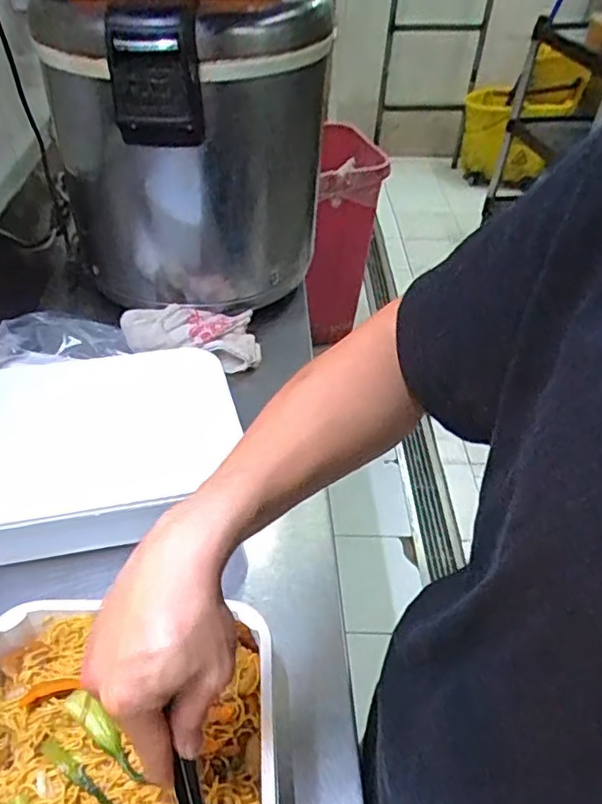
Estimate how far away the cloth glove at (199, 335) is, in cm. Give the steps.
Edges: (122, 332), (258, 343)
Real size ≈ 18.4 cm
Apparent size = sqrt((258 - 122)^2 + (343 - 332)^2) = 136 px
Focal length ≈ 590 px
Depth = focal length * real size / apparent size = 590 * 18.4 / 136 = 79.8 cm
